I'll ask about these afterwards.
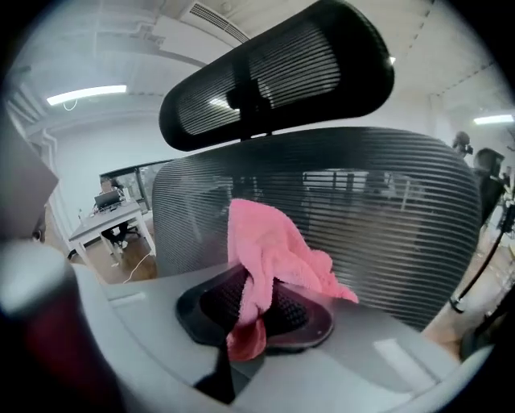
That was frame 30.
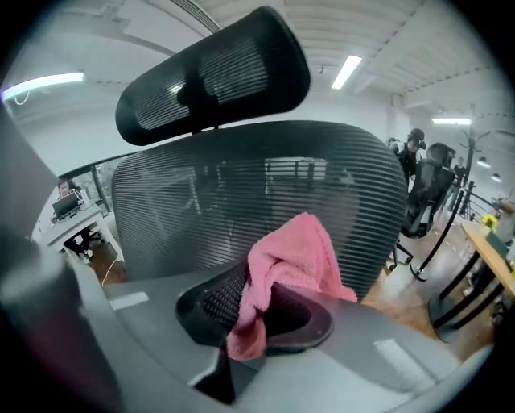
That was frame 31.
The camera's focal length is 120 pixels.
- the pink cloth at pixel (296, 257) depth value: 80 millimeters
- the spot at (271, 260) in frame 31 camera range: 83 millimeters
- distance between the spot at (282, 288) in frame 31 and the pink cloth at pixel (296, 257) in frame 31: 23 millimeters
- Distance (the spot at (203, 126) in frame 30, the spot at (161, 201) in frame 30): 186 millimeters
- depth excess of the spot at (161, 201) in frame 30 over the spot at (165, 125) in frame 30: 52 millimeters
